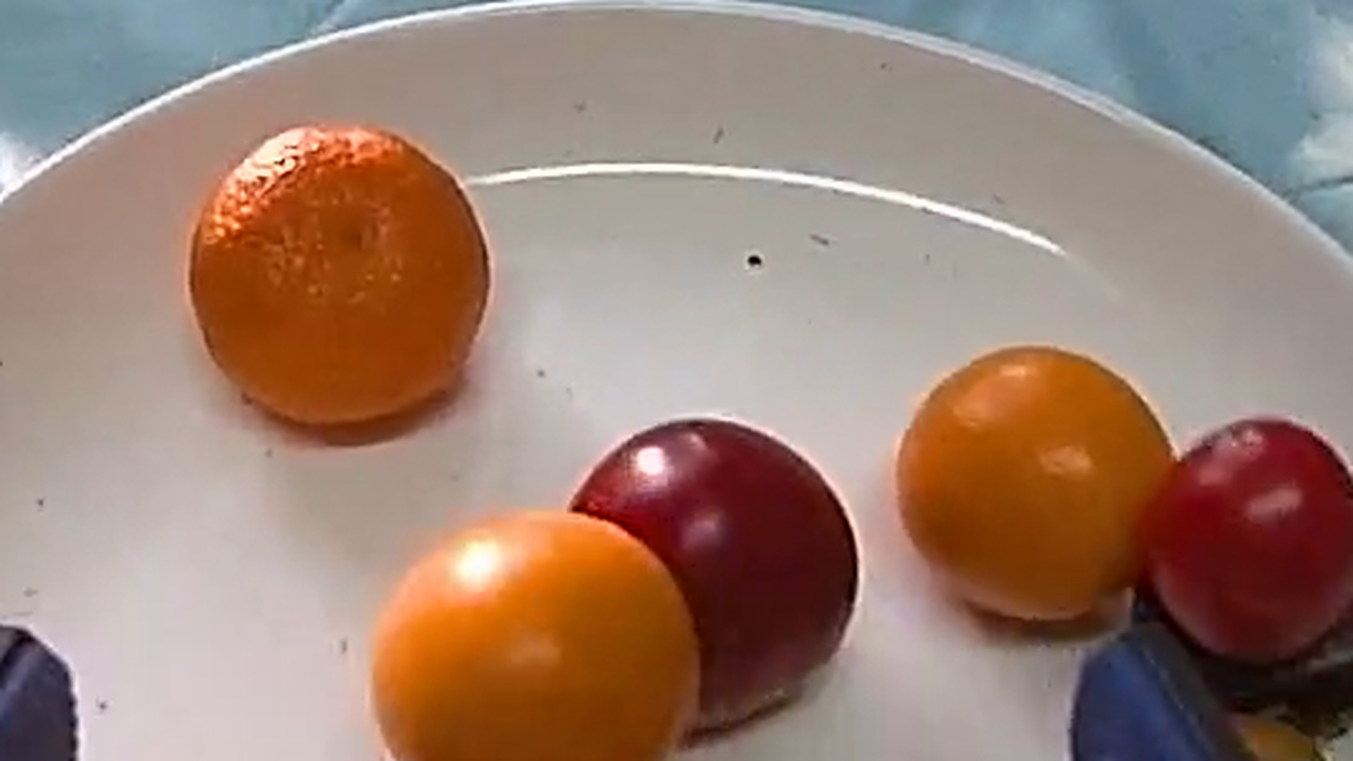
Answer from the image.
**Question:** To nest the tomato @ (x=726, y=502) onto the large orange @ (x=336, y=253), which horizontal direction must the tomato @ (x=726, y=502) move as the camera sees it: left or right?
**Answer:** left

**Question:** To place a cup beside the tomato @ (x=726, y=502) on the side away from the large orange @ (x=336, y=253), should it go left or right of the tomato @ (x=726, y=502) in the image?
**Answer:** right

**Question:** After a quarter turn clockwise of the image, which of the large orange @ (x=336, y=253) or the tomato @ (x=726, y=502) lies closer to the right edge?
**Answer:** the large orange

